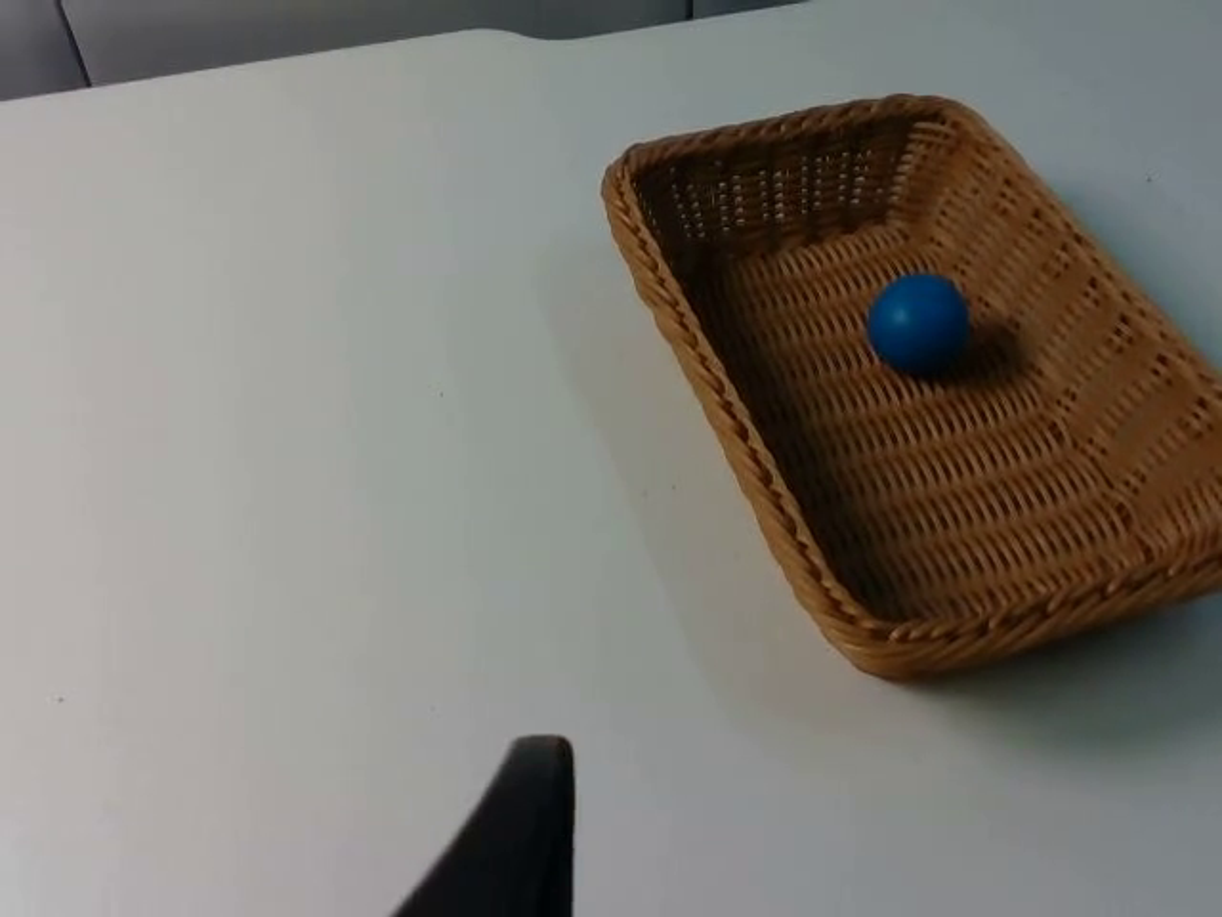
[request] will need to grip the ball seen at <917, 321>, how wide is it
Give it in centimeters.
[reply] I'd estimate 4.4 centimeters.
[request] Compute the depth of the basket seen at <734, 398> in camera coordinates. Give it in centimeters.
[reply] Approximately 45.6 centimeters.
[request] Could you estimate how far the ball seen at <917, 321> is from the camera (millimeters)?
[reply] Somewhere near 515 millimeters.
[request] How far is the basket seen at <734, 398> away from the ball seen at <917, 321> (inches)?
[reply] Around 4.3 inches.
